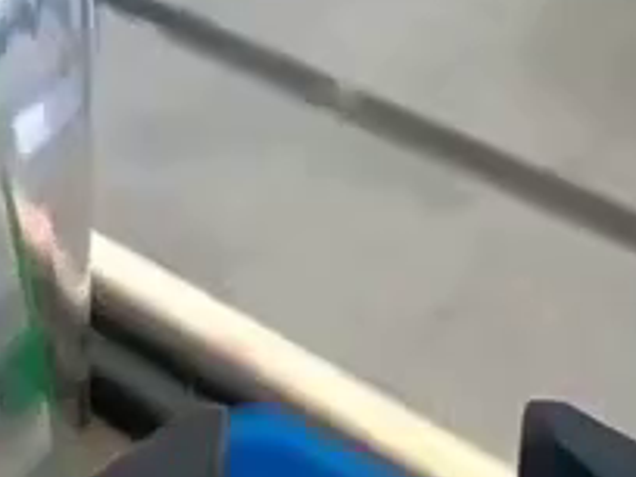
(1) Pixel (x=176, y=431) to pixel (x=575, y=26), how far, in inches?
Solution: Approx. 78.8in.
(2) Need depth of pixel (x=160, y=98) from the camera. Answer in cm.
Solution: Approx. 173.5cm.
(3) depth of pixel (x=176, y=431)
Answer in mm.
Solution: Approx. 97mm.
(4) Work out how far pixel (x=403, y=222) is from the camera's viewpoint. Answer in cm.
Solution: Approx. 154.0cm.
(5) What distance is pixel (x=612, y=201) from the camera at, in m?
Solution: Approx. 1.607m.
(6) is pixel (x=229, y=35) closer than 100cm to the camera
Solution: No.
